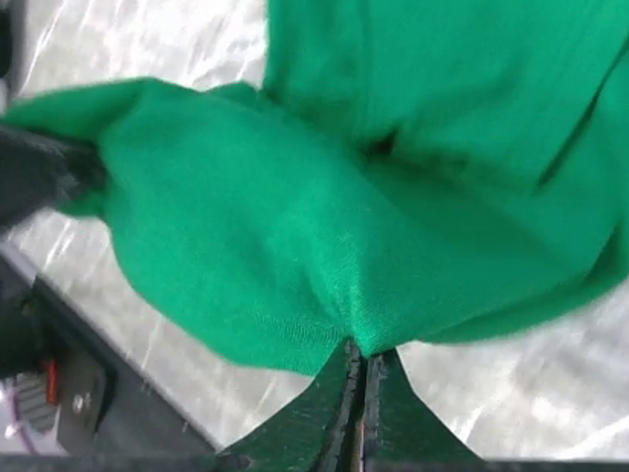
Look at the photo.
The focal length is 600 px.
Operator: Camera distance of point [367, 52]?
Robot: I'd say 288 mm.
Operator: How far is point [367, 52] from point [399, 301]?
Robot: Around 174 mm, point to point.
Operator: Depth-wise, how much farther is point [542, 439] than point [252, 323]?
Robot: About 73 mm further away.
